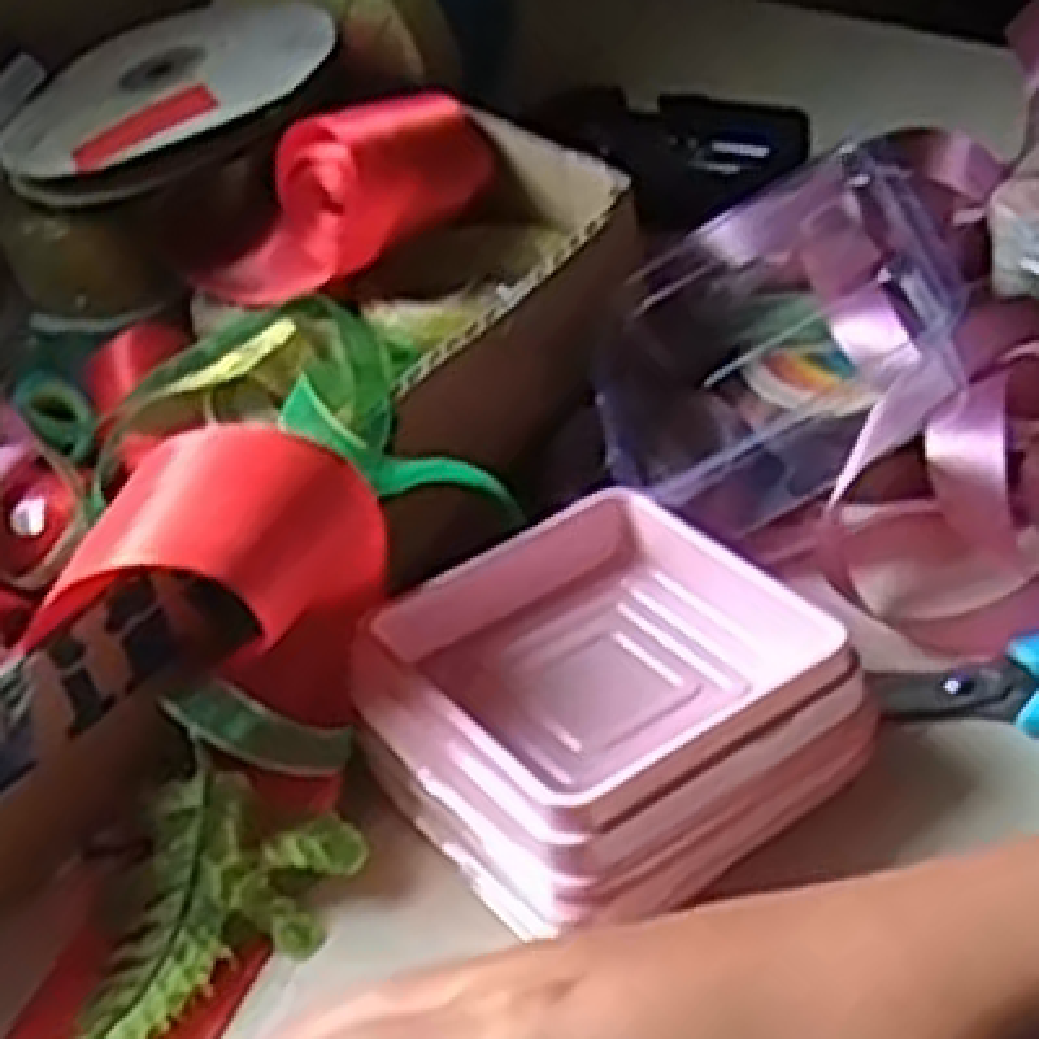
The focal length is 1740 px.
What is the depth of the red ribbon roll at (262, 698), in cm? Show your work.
Edge pixels: (58, 574), (350, 753)
Physical size ≈ 7.9 cm
Size in the image = √((350 − 58)² + (753 − 574)²) = 342 px
Depth = focal length × physical size / size in the image = 1740 × 7.9 / 342 = 40.2 cm
